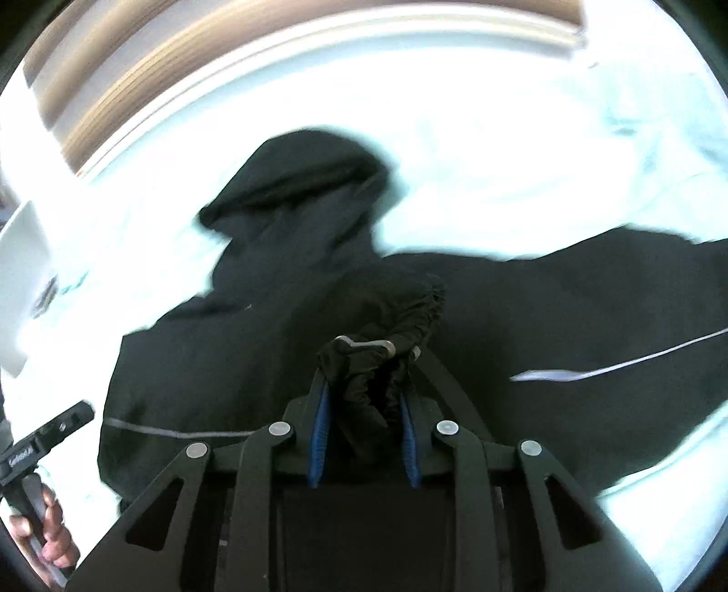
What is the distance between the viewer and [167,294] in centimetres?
37.5

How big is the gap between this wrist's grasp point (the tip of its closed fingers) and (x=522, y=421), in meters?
0.143

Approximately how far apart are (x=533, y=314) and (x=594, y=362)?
75 mm

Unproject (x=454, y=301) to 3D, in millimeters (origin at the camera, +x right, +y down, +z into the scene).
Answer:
(85, -3, 256)

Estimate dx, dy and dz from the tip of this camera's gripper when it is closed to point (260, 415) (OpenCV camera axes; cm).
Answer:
(-9.8, 6.7, 10.5)

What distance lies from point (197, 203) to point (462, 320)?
1.735 feet

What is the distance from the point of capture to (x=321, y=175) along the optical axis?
332 mm

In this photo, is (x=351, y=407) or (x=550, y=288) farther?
(x=550, y=288)

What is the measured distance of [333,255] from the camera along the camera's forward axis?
1.041ft

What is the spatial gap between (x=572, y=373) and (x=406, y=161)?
0.360 meters

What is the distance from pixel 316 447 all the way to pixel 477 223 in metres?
0.326

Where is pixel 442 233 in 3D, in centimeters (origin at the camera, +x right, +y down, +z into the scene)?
(9.7, -8.7, 33.2)

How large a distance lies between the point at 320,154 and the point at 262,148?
12.6 cm

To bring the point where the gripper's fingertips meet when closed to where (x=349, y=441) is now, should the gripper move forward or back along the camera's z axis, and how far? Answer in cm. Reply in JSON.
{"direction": "back", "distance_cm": 2.7}

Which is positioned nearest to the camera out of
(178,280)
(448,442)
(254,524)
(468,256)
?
(254,524)

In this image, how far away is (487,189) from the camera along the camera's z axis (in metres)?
0.328

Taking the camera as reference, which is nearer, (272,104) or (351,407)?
(351,407)

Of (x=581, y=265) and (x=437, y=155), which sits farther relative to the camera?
(x=437, y=155)

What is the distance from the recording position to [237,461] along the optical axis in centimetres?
6.7

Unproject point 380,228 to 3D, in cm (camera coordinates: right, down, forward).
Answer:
(1.9, -9.7, 35.2)

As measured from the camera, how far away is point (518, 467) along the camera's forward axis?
0.061 metres

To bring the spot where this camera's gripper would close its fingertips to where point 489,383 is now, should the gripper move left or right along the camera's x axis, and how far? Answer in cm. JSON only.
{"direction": "right", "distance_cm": 10.0}

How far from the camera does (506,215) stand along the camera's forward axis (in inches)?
12.27

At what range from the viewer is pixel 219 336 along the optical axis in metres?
0.291

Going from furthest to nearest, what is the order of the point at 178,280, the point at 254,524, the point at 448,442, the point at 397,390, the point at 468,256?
the point at 178,280
the point at 468,256
the point at 397,390
the point at 448,442
the point at 254,524

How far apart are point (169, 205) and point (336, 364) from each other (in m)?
0.625

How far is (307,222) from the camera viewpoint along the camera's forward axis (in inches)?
13.72
